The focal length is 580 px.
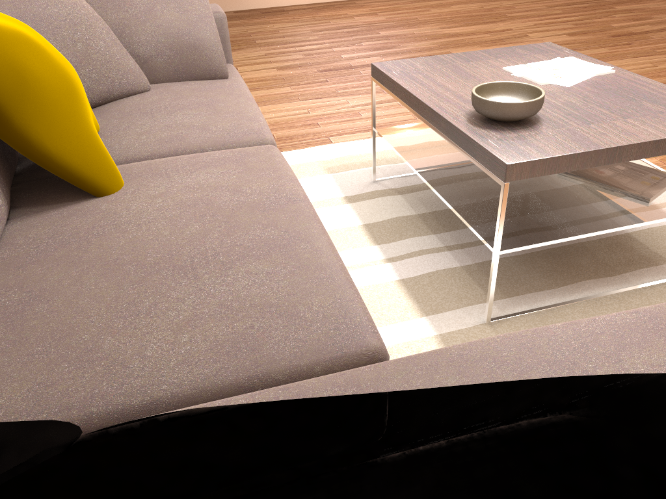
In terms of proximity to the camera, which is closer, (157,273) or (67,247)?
(157,273)

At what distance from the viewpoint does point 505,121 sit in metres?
1.79

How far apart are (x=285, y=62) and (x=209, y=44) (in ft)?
8.15

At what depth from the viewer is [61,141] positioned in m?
1.37

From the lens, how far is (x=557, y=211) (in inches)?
74.4

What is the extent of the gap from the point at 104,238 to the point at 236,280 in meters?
0.35

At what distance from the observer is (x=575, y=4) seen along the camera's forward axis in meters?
6.15

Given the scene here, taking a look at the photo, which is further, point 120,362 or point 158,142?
point 158,142

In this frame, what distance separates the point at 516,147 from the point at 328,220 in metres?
0.99

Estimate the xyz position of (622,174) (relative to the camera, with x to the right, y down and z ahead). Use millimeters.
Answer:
(1035, -269, 2065)

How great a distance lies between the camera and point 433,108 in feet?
6.31

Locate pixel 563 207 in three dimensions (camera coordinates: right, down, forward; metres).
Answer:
(0.76, -0.14, 1.91)

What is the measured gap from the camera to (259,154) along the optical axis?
1675 millimetres

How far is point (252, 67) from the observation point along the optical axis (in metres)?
4.56

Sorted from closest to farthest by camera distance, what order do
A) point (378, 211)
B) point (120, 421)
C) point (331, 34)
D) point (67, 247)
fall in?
point (120, 421)
point (67, 247)
point (378, 211)
point (331, 34)

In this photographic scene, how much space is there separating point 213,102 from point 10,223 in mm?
894

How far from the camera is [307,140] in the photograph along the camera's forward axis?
127 inches

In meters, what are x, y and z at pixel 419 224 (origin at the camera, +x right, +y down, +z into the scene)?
(0.36, -0.10, 2.38)

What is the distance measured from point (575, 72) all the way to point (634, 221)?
68cm

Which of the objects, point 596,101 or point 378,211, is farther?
point 378,211

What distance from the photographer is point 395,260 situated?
2.16m

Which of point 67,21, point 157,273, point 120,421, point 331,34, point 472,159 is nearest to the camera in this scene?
point 120,421

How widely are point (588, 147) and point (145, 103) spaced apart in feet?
4.78
